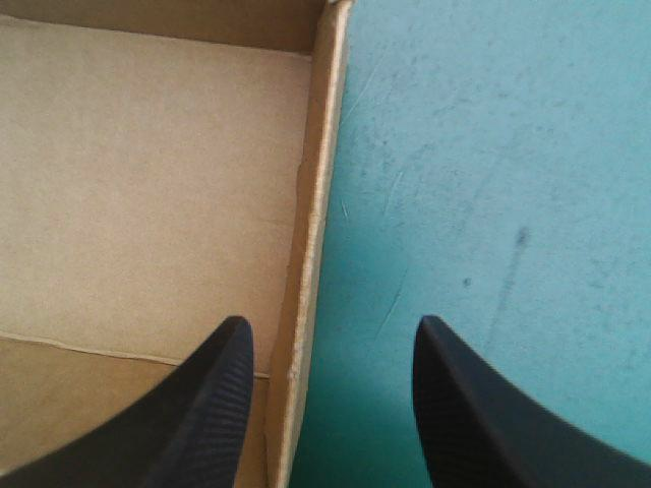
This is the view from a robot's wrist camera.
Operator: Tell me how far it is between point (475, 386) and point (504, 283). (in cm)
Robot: 19.4 cm.
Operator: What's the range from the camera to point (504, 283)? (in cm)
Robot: 26.8 cm.
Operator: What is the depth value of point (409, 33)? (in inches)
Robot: 10.8 in.
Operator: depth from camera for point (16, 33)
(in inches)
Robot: 11.0 in.
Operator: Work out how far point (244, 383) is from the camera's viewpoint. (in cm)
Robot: 11.1 cm.
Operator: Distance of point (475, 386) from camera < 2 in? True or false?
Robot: False.
